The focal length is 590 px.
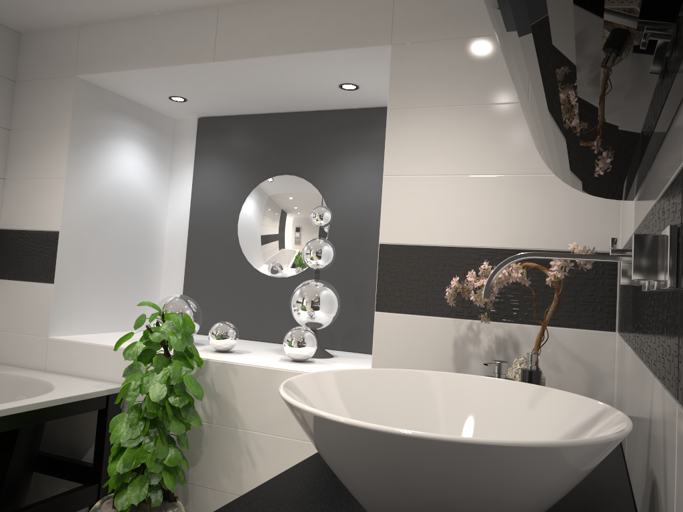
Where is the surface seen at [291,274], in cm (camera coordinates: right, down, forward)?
(-30, 22, 348)

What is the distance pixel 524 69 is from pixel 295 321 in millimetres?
2788

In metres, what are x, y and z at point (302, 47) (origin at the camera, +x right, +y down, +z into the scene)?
(-0.18, -0.85, 2.66)

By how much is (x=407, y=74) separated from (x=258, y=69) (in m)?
0.83

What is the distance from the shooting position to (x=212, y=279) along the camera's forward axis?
145 inches

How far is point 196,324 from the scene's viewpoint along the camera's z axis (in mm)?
3136

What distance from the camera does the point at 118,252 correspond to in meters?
3.51

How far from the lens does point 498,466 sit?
73 cm

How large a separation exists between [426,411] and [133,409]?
1.61m

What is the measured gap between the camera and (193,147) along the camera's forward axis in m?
3.88

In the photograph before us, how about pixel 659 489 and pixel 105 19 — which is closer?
pixel 659 489

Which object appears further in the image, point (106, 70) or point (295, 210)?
point (295, 210)

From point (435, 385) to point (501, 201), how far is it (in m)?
1.19

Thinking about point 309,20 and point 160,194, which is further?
point 160,194

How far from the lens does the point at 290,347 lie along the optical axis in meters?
2.73

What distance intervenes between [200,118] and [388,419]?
309 cm

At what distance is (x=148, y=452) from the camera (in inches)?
93.3

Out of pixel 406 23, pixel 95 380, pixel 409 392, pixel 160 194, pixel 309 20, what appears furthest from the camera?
pixel 160 194

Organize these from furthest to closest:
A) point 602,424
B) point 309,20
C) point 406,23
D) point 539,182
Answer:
point 309,20 > point 406,23 > point 539,182 > point 602,424

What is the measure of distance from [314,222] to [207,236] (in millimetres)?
974

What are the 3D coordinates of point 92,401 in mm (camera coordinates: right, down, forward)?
(-1121, 740, 2660)

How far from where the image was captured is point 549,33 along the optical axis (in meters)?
0.62

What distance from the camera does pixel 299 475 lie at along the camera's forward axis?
1.18m
